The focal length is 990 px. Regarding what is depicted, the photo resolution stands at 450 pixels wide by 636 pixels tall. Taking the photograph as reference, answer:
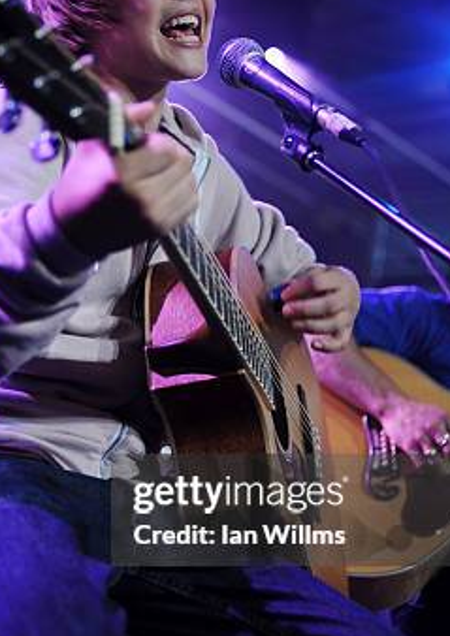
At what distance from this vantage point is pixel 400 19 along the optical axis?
8.12 metres

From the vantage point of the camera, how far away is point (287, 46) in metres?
6.90

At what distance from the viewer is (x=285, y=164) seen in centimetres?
1101

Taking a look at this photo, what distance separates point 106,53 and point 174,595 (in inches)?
42.4

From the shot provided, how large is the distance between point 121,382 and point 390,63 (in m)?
7.30

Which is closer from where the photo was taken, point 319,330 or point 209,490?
point 209,490

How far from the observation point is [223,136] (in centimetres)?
1009

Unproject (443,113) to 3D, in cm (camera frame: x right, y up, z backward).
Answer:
(203, 190, -936)

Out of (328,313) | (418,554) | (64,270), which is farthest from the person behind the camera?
(418,554)

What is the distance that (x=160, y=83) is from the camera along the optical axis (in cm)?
209

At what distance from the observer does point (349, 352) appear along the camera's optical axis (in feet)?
8.84

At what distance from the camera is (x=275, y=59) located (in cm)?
243

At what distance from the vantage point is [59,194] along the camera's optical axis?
1.35m

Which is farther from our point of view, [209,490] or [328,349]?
[328,349]

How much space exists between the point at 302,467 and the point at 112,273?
1.87ft

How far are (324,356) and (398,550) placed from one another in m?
0.54

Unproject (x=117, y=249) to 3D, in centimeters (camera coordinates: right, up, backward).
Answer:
(-15, 10, -138)

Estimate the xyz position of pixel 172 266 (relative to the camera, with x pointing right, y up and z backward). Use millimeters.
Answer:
(-94, 92, -1756)

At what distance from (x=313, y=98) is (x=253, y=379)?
2.65ft

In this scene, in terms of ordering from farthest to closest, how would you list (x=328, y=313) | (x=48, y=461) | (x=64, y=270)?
(x=328, y=313)
(x=48, y=461)
(x=64, y=270)

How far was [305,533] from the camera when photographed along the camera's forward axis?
6.31 ft

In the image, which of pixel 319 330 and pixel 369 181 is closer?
pixel 319 330

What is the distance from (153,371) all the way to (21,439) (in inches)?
10.0
